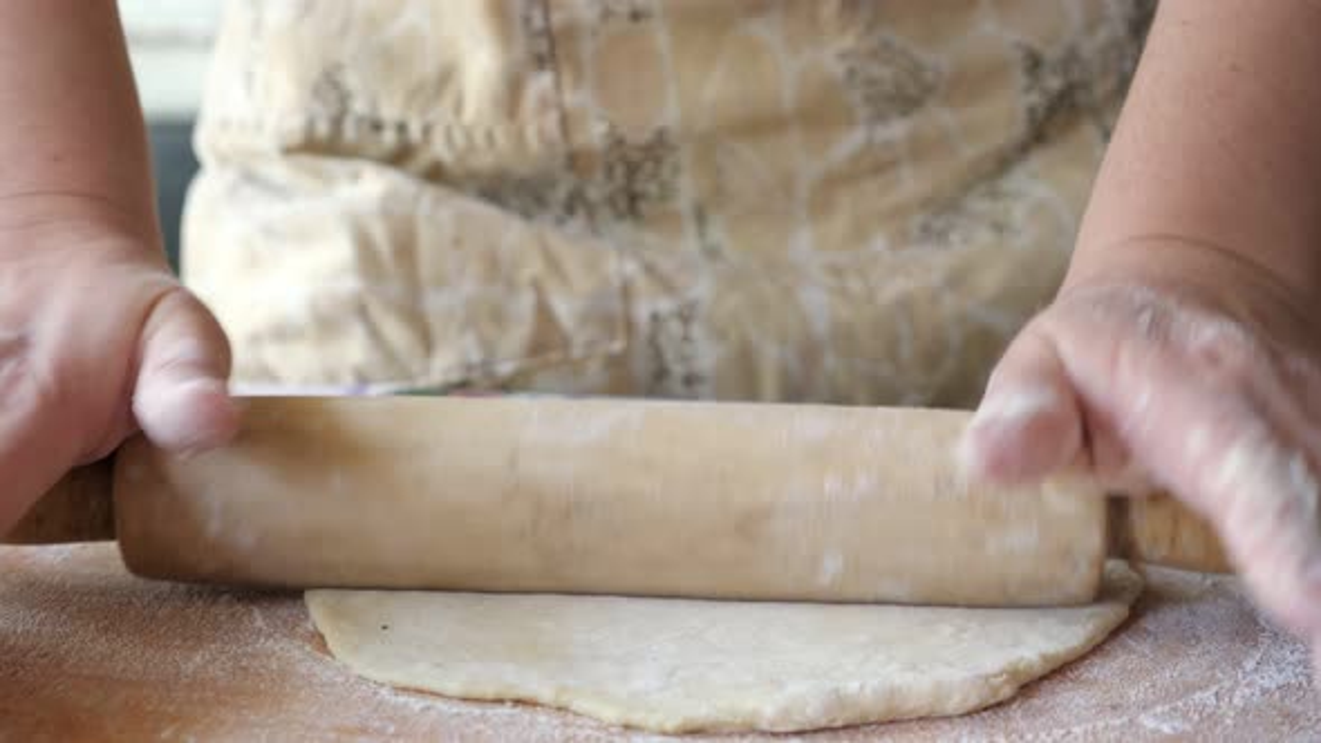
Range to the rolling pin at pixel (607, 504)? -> approx. 566 mm
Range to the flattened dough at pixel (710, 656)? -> approx. 541 mm
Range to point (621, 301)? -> approx. 738 mm
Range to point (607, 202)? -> approx. 747 mm
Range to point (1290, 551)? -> approx. 474 mm
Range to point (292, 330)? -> approx. 743 mm
